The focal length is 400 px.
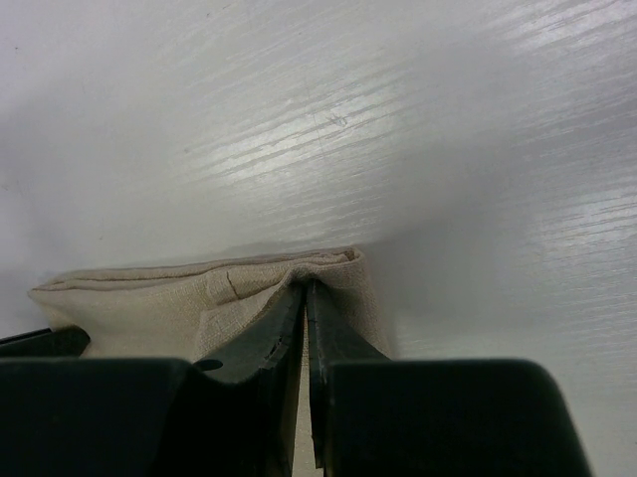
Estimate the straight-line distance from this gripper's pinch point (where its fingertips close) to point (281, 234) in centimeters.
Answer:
2.4

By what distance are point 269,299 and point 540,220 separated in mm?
98

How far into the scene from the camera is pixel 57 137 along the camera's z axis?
17.0 cm

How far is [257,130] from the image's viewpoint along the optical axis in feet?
0.457

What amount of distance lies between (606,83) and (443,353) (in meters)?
0.099

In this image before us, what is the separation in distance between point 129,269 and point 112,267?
0.035 feet

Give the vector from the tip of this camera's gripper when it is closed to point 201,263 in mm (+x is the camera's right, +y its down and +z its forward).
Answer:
(-45, -10, 18)

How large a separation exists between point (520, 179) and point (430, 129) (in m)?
0.031

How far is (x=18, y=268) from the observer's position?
0.209 m

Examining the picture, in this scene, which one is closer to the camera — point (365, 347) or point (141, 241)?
point (365, 347)

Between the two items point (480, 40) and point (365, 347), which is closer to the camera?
point (365, 347)

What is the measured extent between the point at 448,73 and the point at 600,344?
0.329 ft

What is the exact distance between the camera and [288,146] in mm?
138

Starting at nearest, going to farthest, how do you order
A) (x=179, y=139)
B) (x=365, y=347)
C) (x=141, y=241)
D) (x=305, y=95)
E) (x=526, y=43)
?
1. (x=365, y=347)
2. (x=526, y=43)
3. (x=305, y=95)
4. (x=179, y=139)
5. (x=141, y=241)

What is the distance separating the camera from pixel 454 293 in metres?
0.137

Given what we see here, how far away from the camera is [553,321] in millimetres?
130

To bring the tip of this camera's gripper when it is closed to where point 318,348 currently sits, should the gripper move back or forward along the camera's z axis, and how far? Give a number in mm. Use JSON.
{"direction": "back", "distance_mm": 64}

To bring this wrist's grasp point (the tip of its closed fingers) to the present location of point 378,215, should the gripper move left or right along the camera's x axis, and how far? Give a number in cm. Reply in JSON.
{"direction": "right", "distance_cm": 2.5}

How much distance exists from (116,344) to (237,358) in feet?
0.498

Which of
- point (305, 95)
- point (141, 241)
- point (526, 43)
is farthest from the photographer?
point (141, 241)

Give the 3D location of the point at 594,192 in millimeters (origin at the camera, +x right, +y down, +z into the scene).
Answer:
(80, -14, 113)

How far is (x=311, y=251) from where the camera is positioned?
14.9 cm

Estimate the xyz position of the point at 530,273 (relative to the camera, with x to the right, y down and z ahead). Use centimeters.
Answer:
(6.8, 1.1, 12.7)

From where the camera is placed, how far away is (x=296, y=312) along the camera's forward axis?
0.363ft

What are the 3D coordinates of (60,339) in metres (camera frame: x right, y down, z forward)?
(-0.131, 0.049, 0.196)

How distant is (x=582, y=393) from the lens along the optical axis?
0.135 metres

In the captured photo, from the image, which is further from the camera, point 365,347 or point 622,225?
point 622,225
